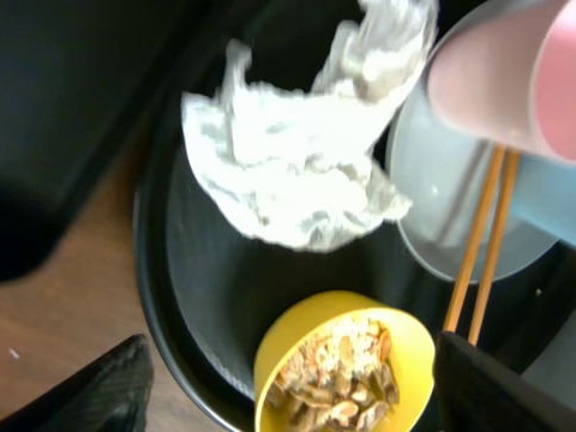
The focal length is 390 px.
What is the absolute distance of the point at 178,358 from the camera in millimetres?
223

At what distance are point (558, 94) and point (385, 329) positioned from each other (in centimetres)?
17.4

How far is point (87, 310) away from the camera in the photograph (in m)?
0.21

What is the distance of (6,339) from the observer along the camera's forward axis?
20.6cm

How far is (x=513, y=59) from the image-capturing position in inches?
6.60

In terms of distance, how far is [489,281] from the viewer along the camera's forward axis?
0.27 meters

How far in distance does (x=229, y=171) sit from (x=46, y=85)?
0.09 metres

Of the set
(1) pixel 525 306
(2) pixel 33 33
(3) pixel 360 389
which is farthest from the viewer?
(1) pixel 525 306

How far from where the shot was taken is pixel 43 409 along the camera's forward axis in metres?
0.06

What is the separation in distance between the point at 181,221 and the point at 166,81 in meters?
0.07

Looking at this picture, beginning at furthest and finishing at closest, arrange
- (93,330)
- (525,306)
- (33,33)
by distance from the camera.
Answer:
(525,306)
(93,330)
(33,33)

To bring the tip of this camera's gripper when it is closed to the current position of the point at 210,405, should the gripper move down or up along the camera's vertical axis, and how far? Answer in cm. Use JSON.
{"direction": "down", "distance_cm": 8.2}

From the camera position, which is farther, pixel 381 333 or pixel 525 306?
pixel 525 306

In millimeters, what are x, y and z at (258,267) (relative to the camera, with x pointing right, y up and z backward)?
(-18, -31, -238)

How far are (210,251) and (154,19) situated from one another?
121 millimetres

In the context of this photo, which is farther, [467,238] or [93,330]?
[467,238]

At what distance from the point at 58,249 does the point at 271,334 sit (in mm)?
128

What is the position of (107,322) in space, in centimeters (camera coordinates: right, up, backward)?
(-10.2, -6.0, -22.0)

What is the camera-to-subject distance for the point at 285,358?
21.2 cm

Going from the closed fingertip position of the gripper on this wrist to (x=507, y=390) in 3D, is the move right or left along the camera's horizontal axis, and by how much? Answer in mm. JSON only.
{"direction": "right", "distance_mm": 36}

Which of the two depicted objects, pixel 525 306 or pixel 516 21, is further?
pixel 525 306

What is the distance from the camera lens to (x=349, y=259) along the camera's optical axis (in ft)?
0.85

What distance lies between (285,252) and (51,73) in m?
0.15

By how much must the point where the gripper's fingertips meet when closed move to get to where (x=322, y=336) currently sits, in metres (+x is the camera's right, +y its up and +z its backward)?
(0.021, -0.044, -0.155)

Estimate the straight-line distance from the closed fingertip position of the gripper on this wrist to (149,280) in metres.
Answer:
0.13

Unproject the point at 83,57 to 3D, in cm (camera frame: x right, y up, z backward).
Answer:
(-9.3, 7.2, -17.7)

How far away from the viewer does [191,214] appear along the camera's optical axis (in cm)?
21.5
